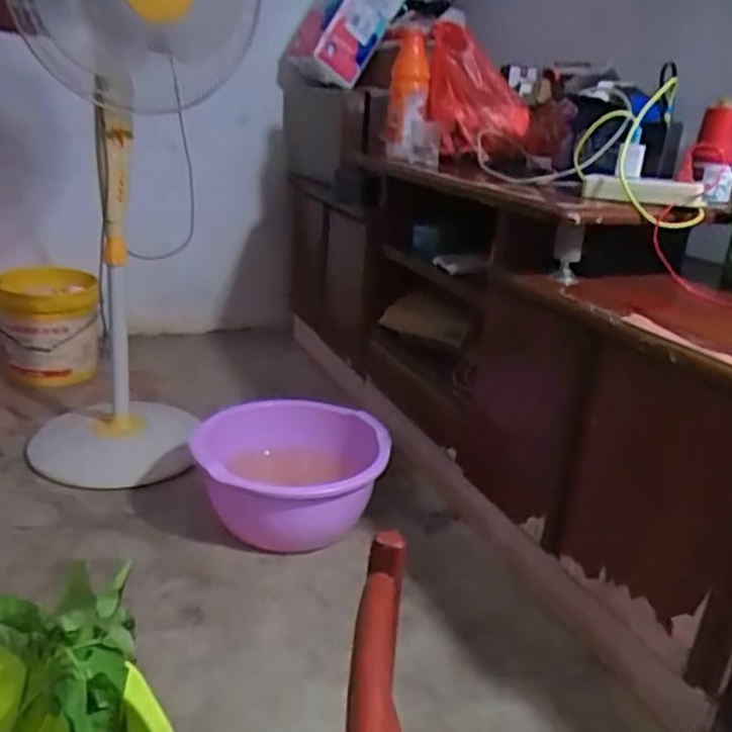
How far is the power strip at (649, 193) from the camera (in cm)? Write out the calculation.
Edges: (581, 186), (702, 195)
True size ≈ 19.4 cm
Apparent size = √((702 - 581)² + (195 - 186)²) = 121 px
Focal length ≈ 680 px
Distance from the camera = focal length × true size / apparent size = 680 × 19.4 / 121 = 109.0 cm
